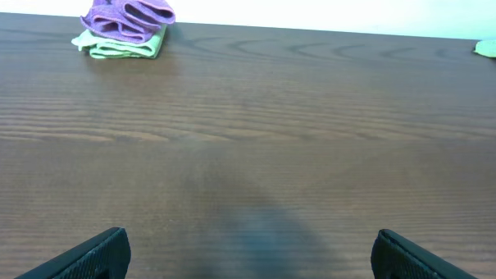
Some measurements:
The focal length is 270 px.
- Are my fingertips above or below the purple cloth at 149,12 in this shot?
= below
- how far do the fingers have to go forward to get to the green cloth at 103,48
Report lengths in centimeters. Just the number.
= 36.8
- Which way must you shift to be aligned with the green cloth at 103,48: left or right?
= left
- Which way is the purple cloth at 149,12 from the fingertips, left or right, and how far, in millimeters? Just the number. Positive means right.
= -152
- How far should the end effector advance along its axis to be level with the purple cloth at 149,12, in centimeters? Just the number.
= 38.4
